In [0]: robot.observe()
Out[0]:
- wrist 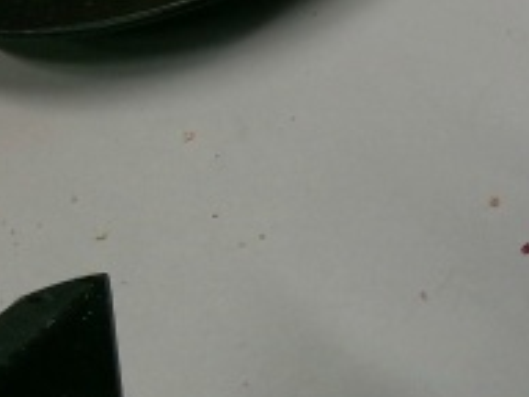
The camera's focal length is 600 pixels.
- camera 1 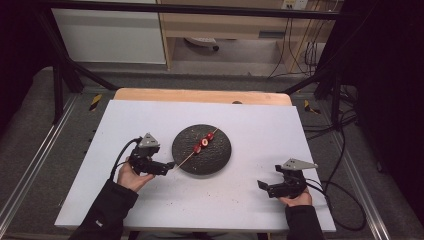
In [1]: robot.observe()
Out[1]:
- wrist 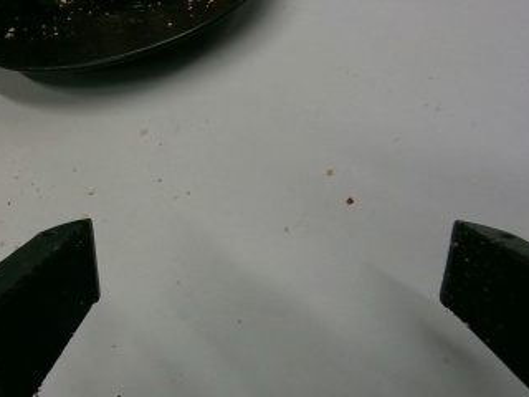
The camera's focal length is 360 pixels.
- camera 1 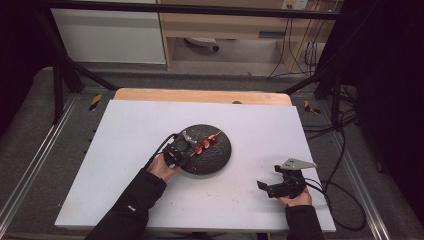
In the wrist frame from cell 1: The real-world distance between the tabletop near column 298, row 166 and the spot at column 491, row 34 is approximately 129 mm.
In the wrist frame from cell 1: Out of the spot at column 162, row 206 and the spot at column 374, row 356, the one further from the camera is the spot at column 162, row 206.
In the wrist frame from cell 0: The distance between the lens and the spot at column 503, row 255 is 132 mm.
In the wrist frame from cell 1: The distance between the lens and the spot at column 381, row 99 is 170 mm.
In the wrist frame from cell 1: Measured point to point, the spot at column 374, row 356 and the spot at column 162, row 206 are 94 mm apart.
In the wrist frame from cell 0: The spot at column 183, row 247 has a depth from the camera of 159 mm.
